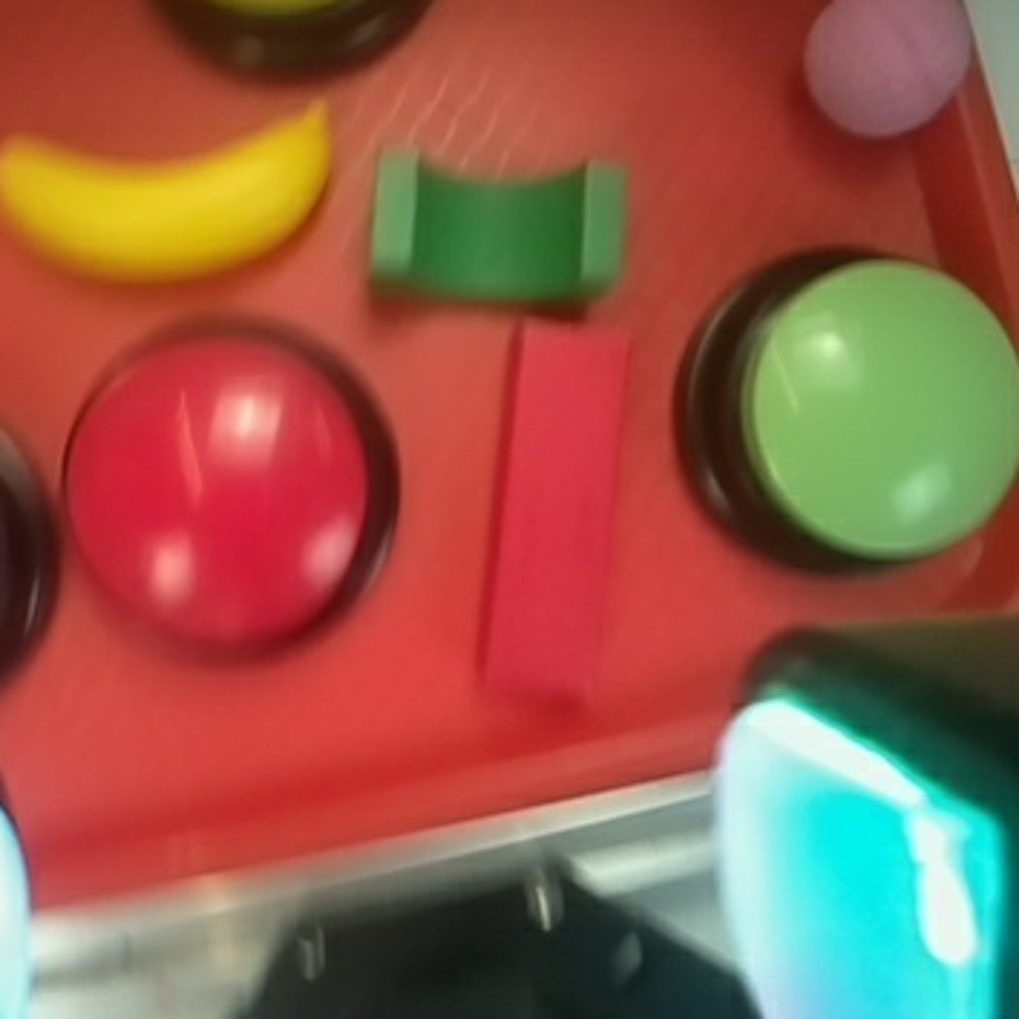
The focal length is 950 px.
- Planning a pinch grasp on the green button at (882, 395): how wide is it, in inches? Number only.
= 2.8
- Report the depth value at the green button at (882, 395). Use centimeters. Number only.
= 22.5
